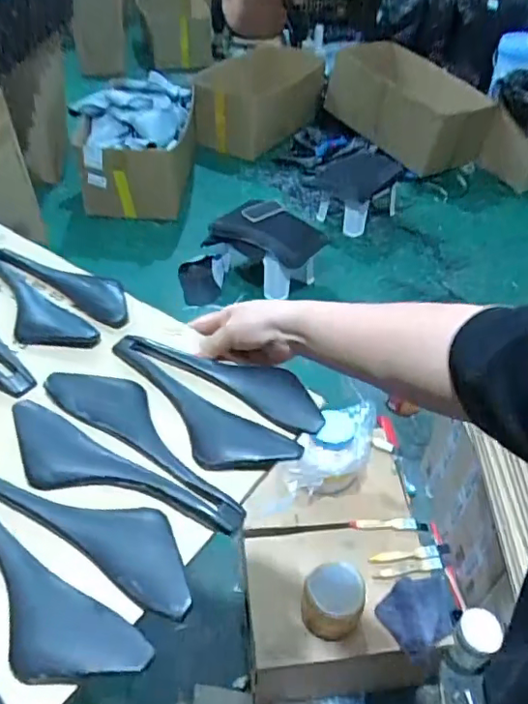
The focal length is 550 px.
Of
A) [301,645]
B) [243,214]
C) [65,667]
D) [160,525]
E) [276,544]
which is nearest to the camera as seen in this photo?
[65,667]

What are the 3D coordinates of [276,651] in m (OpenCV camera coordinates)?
(0.021, 0.517, 0.950)

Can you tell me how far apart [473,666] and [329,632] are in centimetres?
39.6

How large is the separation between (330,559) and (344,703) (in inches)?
12.29

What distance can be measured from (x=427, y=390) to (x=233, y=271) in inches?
70.30

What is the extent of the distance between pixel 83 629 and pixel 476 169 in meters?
2.645

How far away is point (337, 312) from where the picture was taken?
497 mm

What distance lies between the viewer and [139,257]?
7.132 feet

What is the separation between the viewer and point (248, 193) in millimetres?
2874

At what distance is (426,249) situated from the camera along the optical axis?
7.886 ft

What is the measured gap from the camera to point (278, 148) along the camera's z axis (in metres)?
2.773

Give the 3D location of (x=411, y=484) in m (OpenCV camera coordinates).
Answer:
(0.389, 0.350, 1.448)

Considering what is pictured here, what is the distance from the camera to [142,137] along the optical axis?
85.99 inches

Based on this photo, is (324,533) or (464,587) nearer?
(324,533)

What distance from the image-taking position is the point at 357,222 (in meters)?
2.442

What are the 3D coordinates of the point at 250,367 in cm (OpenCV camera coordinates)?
(-1.3, 1.6, 55.1)

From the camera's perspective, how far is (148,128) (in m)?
2.251

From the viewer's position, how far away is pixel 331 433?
1210mm

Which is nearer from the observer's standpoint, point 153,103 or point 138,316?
point 138,316

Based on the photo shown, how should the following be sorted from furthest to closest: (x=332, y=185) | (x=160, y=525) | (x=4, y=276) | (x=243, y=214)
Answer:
(x=332, y=185)
(x=243, y=214)
(x=4, y=276)
(x=160, y=525)

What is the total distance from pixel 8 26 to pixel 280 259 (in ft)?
3.959

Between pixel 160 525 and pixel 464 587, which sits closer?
pixel 160 525

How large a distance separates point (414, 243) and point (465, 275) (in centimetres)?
26.0
